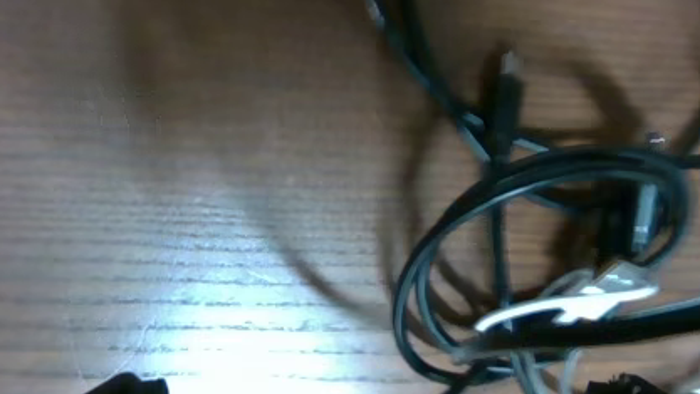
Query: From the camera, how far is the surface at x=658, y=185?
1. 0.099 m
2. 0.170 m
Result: 2.
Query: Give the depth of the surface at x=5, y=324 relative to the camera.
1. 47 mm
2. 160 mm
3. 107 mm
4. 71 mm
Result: 2.
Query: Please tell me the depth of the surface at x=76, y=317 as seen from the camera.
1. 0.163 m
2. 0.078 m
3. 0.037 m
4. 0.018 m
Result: 1.
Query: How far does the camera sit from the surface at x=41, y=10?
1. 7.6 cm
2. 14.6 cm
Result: 2.
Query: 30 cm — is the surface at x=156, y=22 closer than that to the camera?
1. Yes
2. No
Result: 1.
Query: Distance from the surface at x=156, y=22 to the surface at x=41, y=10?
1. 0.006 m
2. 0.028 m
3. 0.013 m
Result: 2.
